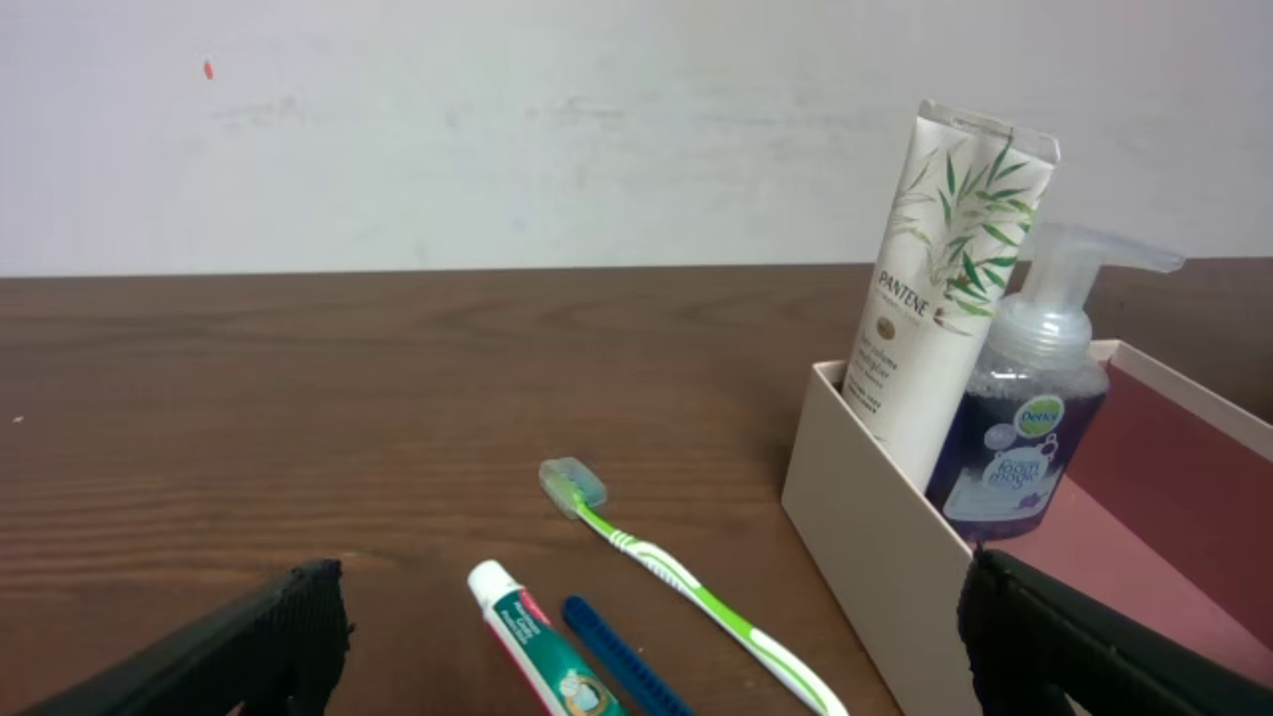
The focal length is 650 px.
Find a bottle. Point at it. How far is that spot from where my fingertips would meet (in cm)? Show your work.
Where the fingertips would meet: pixel (635, 589), depth ≈ 9.5 cm
Bottle: pixel (979, 166), depth ≈ 22.8 cm
Ahead = object depth - fingertip depth = 22.8 - 9.5 = 13.3 cm
Right of the fingertips ≈ 12.1 cm
Down from the fingertips ≈ -10.3 cm
Distance = √(ahead² + right² + down²) = √(13.3² + 12.1² + (-10.3)²) = 20.7 cm
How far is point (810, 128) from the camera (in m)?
0.591
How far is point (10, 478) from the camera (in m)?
0.342
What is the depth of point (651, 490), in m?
0.362
